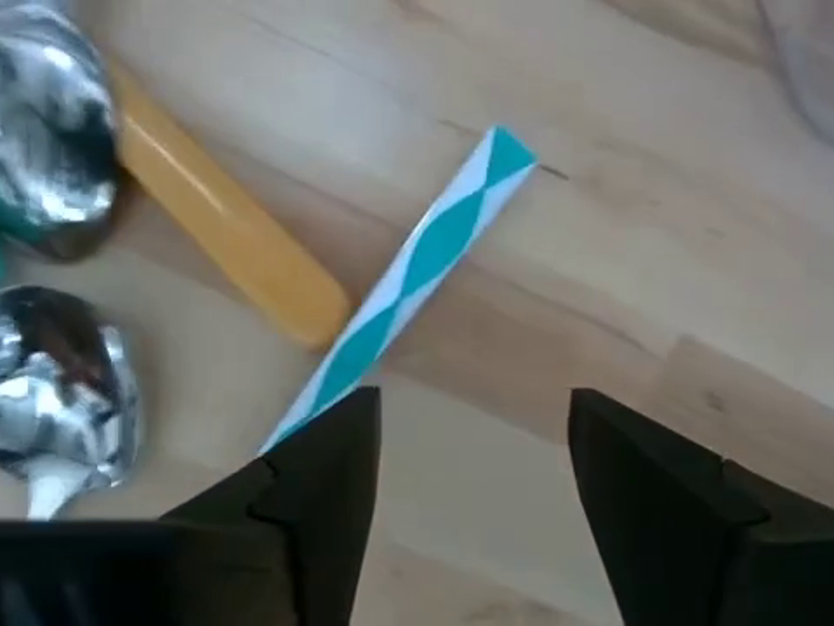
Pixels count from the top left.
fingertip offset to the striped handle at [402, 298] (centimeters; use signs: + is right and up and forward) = (-2, 1, 3)
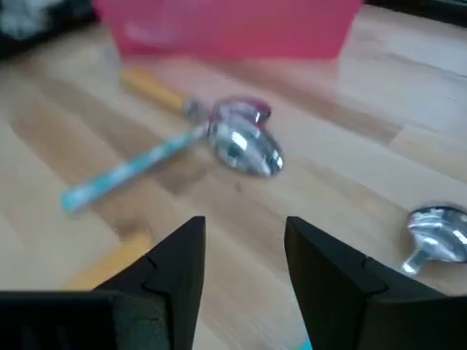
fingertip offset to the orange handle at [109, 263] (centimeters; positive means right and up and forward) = (-7, -5, 5)
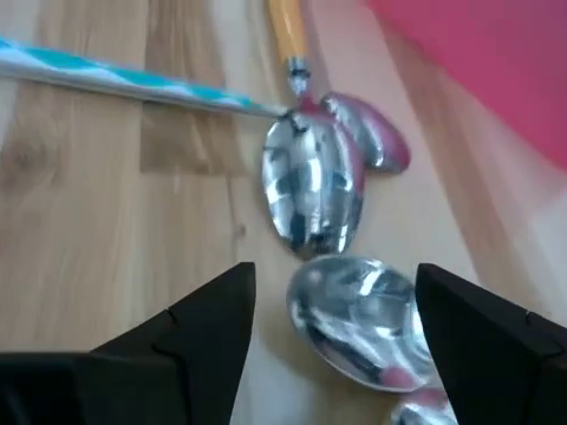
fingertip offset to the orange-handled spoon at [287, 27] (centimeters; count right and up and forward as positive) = (-2, 8, 12)
